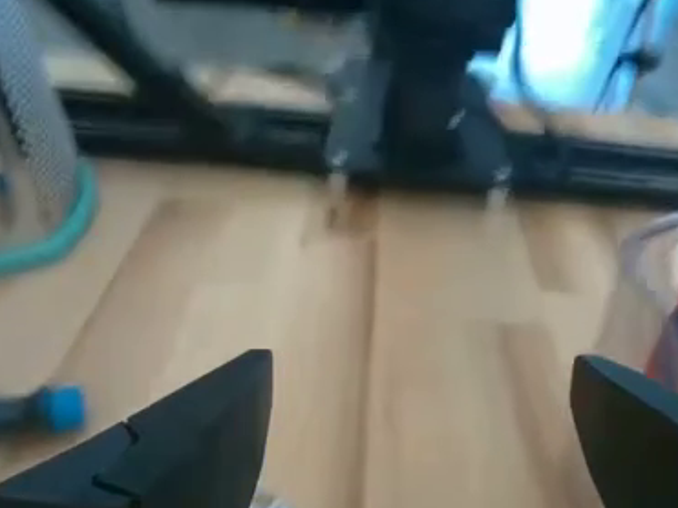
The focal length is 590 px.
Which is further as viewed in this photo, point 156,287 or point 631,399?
point 156,287

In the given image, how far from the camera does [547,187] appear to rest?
0.408m

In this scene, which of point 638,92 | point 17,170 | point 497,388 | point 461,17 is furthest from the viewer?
point 638,92

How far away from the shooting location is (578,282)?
0.336m

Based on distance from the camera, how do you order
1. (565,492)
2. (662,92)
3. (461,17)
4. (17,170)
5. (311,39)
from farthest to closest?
(662,92) > (311,39) > (461,17) > (17,170) > (565,492)

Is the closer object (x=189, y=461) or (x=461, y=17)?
(x=189, y=461)

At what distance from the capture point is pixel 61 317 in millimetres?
294

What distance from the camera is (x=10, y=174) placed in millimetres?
305

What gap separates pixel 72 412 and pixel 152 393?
3.3cm

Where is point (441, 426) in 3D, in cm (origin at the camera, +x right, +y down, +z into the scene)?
(4.4, 7.4, 25.1)

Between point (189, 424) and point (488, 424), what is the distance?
20.4 cm

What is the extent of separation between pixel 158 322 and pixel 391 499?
0.143m

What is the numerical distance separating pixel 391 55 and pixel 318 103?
142mm

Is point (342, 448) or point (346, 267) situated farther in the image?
point (346, 267)

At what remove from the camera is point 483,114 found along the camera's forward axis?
431 mm

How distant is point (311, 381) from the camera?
10.58 inches

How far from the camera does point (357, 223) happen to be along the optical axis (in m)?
0.373

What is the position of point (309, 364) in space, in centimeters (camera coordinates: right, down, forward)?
(-1.3, 5.1, 27.6)

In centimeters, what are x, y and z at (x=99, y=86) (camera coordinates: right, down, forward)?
(-18.2, -12.8, 47.0)

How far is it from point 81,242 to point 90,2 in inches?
5.73

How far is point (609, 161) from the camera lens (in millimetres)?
437

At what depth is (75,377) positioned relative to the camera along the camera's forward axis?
264 millimetres

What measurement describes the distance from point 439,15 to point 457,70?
45 mm
